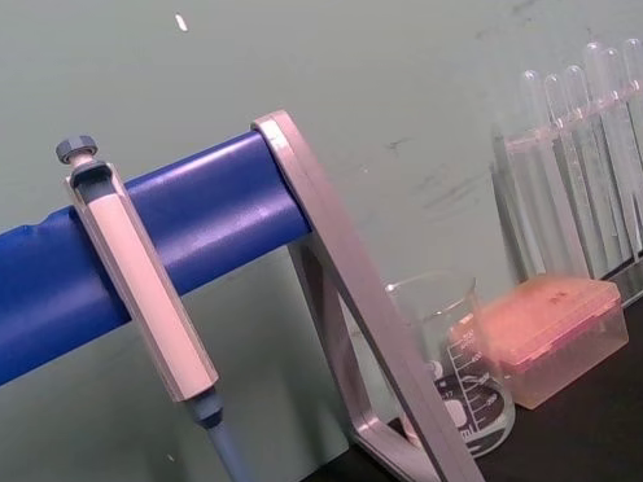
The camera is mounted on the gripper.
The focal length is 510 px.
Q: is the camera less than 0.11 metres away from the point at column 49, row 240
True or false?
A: False
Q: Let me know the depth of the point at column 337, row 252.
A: 23.6 centimetres or so.
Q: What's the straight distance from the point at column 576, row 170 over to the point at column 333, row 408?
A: Close to 30.3 centimetres.
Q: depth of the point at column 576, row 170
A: It's about 46.4 centimetres away.
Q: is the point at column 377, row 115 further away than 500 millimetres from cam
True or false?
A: False
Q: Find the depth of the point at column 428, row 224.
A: Roughly 42.6 centimetres from the viewpoint.
